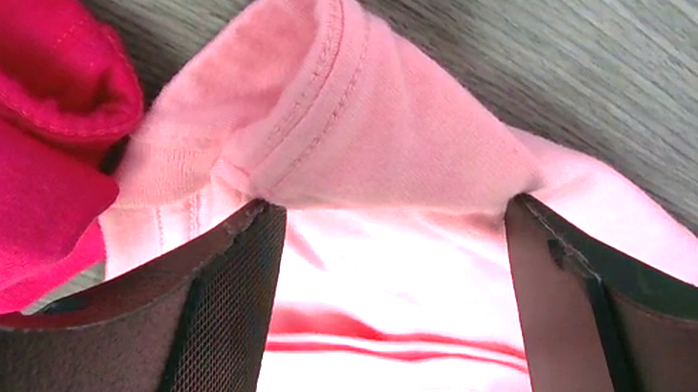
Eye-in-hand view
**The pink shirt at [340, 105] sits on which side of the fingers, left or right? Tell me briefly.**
Relative to the gripper, the pink shirt at [340, 105] is on the left.

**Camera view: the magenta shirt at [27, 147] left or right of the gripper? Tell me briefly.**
To line up with the magenta shirt at [27, 147], the gripper must shift left.

